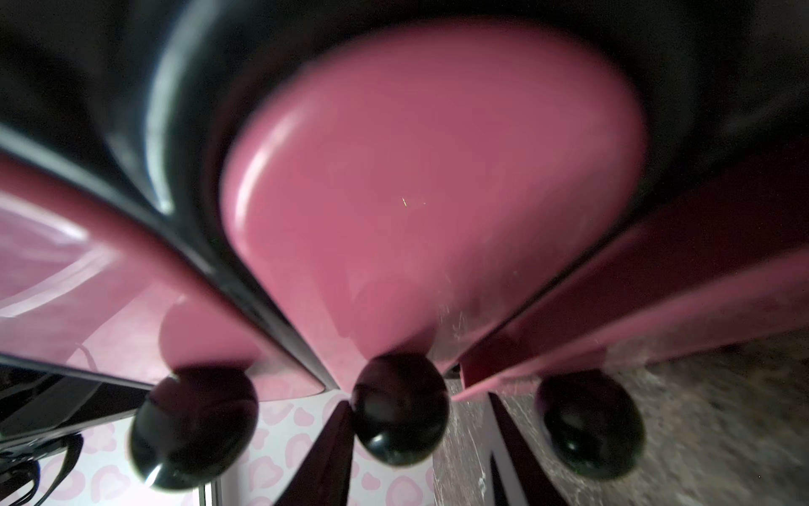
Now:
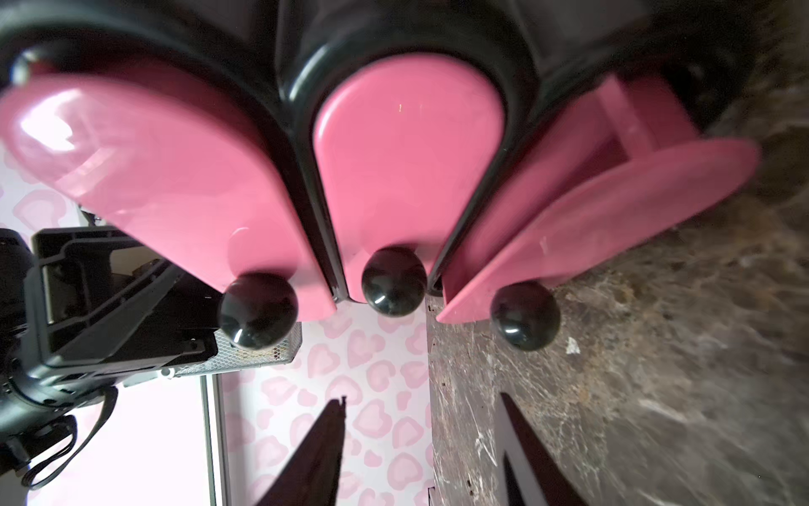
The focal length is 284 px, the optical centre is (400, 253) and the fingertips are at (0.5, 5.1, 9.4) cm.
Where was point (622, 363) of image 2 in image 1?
[656, 445]
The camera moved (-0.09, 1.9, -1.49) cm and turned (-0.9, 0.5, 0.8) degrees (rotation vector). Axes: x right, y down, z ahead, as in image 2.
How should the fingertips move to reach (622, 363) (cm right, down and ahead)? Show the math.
Same point in image 1: (656, 445)
Lens distortion: small
Corrected for the turn = (656, 445) rotated by (0.9, -0.5, -0.8) degrees = (652, 434)
Disparity in y = 434 − 363 = 71 px
Pixels from centre = 434 − 253 = 181 px
Depth = (focal length × move down − pixels from centre × move ahead) ÷ disparity = (284 × 1.9 − 181 × (-1.49)) ÷ 71 = (539.6 − (-269.69)) ÷ 71 = 809.29 ÷ 71 = 11.4 cm
Right of the camera ≈ 8.9 cm
Down from the camera ≈ 4.1 cm
From the fingertips = (right, down, depth) − fingertips = (8.9, 4.1, 11.4) − (0.5, 5.1, 9.4) = (8.4, -1.0, 2.0) cm
Would closing now pinch that exact spot? no
